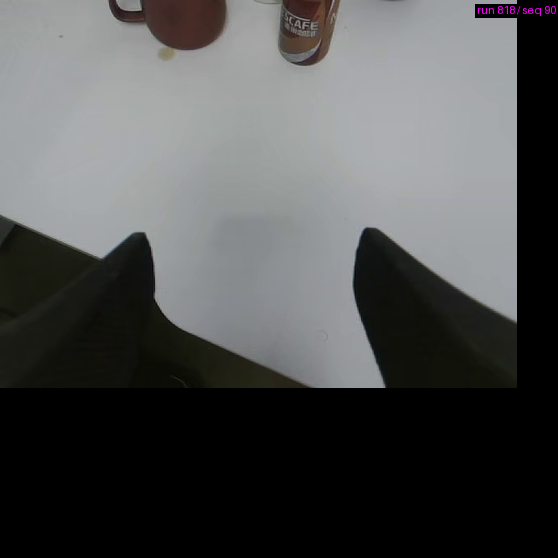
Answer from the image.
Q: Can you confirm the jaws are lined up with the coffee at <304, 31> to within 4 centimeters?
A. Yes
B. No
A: B
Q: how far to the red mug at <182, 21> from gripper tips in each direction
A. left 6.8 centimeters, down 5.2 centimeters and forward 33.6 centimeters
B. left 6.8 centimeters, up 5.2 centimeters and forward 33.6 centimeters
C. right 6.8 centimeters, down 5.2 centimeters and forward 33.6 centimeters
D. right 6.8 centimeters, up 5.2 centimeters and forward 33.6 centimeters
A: B
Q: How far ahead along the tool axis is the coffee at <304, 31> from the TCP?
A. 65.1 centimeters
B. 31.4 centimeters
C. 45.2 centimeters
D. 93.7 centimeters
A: B
